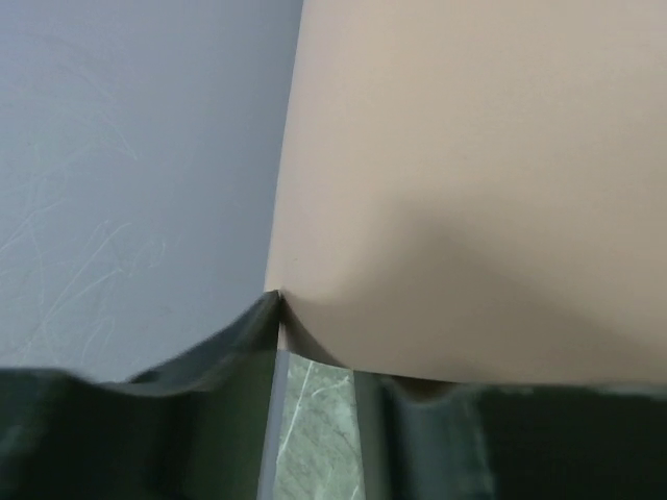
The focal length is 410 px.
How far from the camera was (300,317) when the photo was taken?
14.0 centimetres

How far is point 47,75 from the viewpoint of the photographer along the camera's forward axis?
0.241 m

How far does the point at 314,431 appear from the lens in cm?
23.7

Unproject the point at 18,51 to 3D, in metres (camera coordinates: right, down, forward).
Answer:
(-0.182, -0.117, 0.235)

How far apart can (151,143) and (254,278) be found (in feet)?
0.381

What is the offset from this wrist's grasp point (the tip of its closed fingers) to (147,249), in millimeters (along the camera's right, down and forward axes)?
(-117, -20, 121)

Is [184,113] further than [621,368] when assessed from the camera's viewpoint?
Yes

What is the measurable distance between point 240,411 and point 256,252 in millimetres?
218

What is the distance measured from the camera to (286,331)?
147 mm

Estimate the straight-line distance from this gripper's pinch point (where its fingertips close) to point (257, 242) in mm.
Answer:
164

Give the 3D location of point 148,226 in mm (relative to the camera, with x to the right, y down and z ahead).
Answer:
(-122, -17, 270)

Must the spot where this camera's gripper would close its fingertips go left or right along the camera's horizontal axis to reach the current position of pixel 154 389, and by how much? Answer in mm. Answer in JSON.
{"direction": "left", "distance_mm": 20}

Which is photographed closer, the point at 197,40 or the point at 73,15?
the point at 73,15

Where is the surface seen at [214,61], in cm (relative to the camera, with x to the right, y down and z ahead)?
(-8.2, -13.3, 28.2)

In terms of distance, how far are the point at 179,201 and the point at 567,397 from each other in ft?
0.911

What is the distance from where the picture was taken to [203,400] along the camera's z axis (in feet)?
0.218

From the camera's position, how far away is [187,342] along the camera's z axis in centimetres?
28.7

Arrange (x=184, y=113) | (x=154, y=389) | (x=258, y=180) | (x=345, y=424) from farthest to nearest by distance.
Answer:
1. (x=258, y=180)
2. (x=184, y=113)
3. (x=345, y=424)
4. (x=154, y=389)

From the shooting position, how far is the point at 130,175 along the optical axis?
10.34 inches

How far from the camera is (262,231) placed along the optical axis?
30.4 cm

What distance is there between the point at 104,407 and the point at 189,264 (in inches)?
9.88

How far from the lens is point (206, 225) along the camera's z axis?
286 mm

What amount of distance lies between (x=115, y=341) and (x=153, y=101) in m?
0.160

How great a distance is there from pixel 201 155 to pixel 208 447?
24.4 centimetres

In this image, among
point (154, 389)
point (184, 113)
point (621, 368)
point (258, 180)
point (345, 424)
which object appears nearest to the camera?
point (154, 389)

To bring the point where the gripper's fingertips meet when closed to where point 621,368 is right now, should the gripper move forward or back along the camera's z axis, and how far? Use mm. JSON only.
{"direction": "back", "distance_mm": 49}

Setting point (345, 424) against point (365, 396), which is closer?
point (365, 396)
